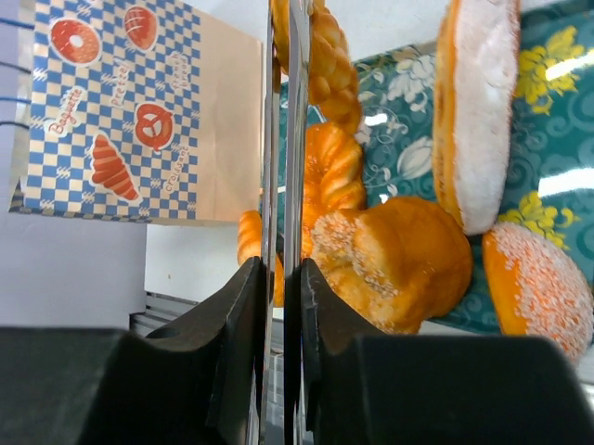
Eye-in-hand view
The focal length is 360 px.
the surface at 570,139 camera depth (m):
0.274
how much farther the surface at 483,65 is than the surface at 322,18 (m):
0.095
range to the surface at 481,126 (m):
0.255
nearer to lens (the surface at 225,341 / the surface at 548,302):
surface at 225,341
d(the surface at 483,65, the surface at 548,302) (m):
0.167
